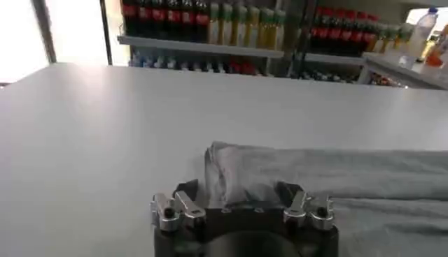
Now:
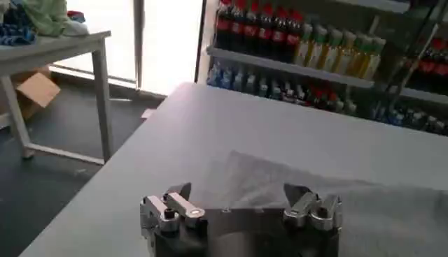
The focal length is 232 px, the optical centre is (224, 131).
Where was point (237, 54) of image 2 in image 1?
[150, 40]
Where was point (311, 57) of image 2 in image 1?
[223, 35]
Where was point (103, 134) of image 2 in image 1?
hidden
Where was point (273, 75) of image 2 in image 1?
[194, 59]
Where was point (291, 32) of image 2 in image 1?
[199, 12]
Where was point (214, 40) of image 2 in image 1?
[124, 27]
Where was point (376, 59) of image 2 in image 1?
[281, 31]
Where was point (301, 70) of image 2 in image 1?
[217, 49]
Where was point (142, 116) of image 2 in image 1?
hidden
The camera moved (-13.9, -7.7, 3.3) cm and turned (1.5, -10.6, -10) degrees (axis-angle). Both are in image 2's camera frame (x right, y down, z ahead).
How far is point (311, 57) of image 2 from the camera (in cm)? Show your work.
Same point in image 1: (223, 35)
Lens distortion: small
Without the rotation = (223, 35) rotated by (-1.5, 10.6, 10) degrees = (282, 45)
Disparity in x = 282 - 311 = -29 px
Pixels from centre = 282 - 224 = 58 px
Depth = (focal length · move right - pixels from centre · move ahead) / disparity = (232 · (-13.9) - 58 · 3.3) / (-29) = (-3224.8 - 191.4) / (-29) = -3416.2 / (-29) = 117.8 cm
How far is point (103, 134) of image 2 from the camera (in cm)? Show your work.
Same point in image 1: hidden, so can't triangulate
Estimated depth ≈ 108.5 cm
